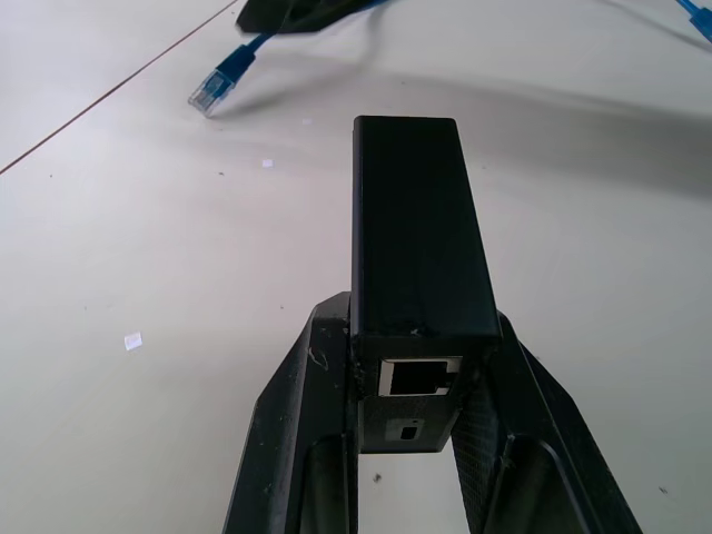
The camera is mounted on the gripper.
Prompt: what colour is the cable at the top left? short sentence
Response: The cable at the top left is blue.

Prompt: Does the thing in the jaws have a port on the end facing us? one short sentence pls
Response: Yes, there's a rectangular port on its near end.

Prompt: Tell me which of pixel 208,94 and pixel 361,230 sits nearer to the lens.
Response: Pixel 361,230.

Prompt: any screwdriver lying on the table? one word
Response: No

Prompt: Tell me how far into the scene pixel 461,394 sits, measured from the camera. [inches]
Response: 2.9 inches.

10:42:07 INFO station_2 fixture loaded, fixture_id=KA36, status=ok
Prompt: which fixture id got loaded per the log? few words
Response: Fixture KA36

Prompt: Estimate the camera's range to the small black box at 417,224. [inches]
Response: 2.8 inches.

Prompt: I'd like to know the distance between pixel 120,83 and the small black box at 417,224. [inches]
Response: 9.2 inches.

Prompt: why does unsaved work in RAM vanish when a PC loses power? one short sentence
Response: RAM is volatile, so it needs power to hold its data.

